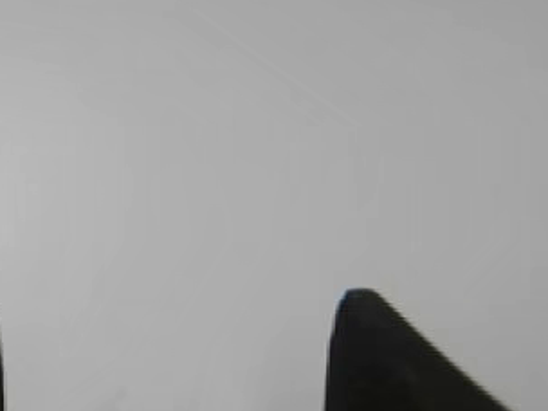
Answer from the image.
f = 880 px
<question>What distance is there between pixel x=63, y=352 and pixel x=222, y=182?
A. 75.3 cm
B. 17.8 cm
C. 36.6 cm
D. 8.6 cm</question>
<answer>D</answer>
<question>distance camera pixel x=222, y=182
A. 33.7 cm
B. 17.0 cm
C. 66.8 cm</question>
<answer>A</answer>
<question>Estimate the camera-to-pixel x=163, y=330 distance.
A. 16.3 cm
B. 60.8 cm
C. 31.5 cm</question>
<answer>C</answer>
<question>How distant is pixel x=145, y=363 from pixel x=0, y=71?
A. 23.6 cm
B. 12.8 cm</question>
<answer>B</answer>
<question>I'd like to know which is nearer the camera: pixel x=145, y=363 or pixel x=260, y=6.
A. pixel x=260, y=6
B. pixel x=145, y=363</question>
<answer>B</answer>
